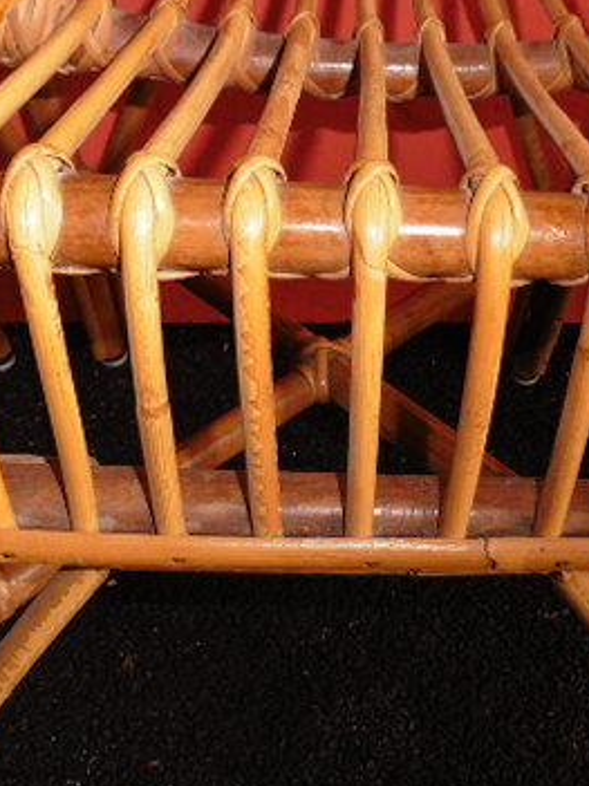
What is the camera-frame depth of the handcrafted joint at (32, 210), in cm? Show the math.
Edges: (43, 144), (22, 257)
Physical size parallel to the image plane ≈ 3.1 cm
Apparent size = √((43 − 22)² + (257 − 144)²) = 115 px
Focal length ≈ 990 px
Distance from the camera = focal length × physical size / apparent size = 990 × 3.1 / 115 = 26.7 cm
